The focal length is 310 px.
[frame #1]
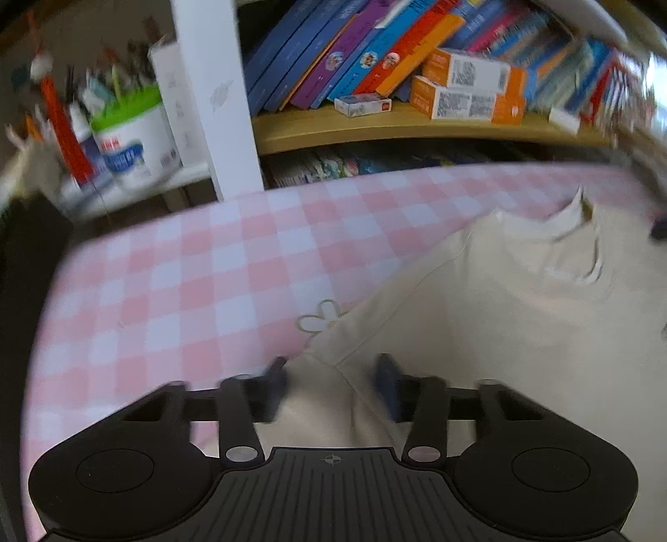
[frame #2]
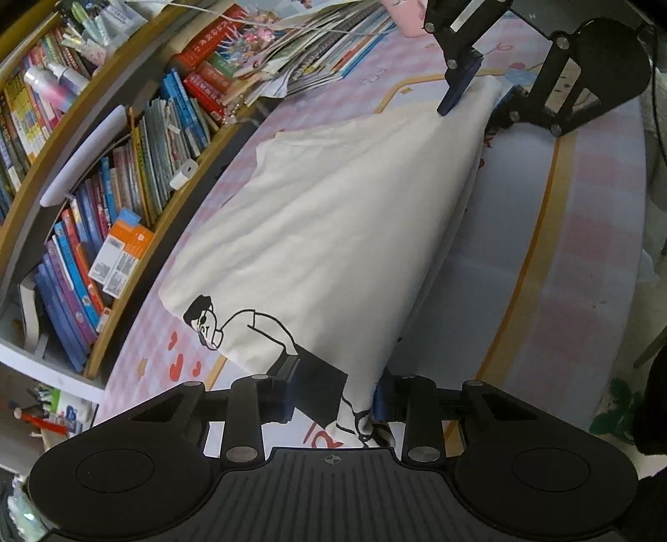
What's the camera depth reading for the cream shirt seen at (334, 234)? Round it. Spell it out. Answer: twenty centimetres
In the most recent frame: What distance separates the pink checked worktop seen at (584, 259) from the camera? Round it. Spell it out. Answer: twelve centimetres
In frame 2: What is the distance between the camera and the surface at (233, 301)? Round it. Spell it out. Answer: twenty-four centimetres
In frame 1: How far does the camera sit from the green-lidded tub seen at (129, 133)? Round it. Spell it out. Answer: twenty-three centimetres
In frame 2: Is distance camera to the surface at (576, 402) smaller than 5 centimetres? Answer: no
